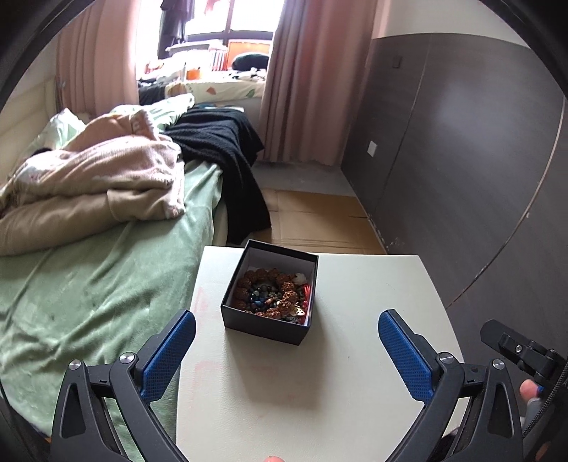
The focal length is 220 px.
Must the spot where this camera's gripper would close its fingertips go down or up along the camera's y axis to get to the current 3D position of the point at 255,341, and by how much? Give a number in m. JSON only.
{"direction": "down", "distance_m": 0.087}

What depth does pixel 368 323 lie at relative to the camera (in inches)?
11.77

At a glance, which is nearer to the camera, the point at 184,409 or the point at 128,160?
the point at 184,409

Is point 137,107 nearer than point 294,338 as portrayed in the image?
No

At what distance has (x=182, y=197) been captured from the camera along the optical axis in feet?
1.440

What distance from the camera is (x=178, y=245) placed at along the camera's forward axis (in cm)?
35.8

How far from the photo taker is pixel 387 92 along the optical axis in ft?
3.066

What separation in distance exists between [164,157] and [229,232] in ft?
1.550

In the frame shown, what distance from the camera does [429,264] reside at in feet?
2.459

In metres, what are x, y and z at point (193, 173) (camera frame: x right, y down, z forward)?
(-0.253, -0.202, 0.539)

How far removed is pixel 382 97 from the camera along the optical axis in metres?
1.003

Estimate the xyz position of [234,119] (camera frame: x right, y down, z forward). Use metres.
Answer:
(-0.255, -0.629, 0.924)

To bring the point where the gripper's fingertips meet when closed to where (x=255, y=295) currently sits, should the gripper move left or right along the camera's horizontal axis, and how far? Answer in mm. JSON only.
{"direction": "left", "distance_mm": 41}

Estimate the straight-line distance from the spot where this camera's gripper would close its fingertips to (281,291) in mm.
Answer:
168

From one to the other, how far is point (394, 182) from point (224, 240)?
2.866 ft

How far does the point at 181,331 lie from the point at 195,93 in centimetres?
169.1

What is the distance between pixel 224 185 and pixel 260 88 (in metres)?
1.065

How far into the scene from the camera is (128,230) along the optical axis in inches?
13.50

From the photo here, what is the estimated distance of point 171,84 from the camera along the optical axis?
1.114m

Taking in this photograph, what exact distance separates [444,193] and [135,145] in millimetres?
1002

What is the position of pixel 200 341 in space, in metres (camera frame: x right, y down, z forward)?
(-0.109, 0.121, 0.246)

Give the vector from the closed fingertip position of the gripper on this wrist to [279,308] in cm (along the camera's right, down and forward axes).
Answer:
(-0.8, 4.1, 13.2)

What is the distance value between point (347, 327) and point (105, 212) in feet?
1.562

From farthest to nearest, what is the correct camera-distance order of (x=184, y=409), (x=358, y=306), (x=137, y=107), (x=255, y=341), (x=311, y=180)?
(x=311, y=180) > (x=137, y=107) > (x=358, y=306) > (x=255, y=341) > (x=184, y=409)

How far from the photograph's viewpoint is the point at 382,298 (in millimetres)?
333

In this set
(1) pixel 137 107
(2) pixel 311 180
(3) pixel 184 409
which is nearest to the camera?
(3) pixel 184 409

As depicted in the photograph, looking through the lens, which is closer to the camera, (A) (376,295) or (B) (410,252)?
(A) (376,295)
